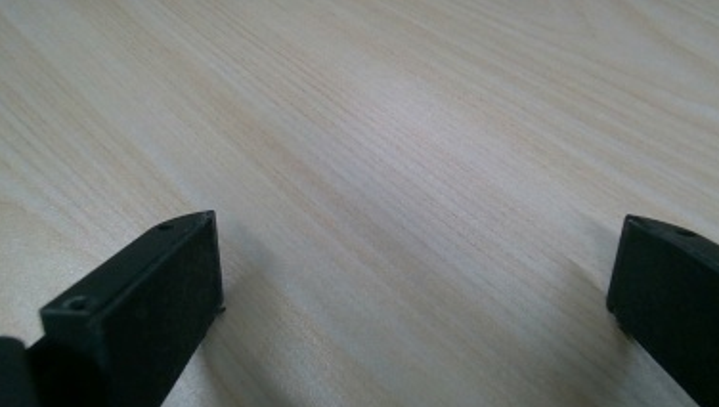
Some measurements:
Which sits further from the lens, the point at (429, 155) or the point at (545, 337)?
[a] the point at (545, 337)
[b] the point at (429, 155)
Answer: b
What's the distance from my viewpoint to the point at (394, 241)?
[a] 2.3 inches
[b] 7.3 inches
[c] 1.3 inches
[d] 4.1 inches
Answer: d
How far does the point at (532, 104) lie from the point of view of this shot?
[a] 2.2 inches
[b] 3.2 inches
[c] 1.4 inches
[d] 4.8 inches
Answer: d
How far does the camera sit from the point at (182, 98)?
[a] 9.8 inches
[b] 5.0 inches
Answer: b
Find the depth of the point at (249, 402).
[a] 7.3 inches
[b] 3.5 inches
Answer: b
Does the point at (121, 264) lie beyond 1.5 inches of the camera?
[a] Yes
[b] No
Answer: a
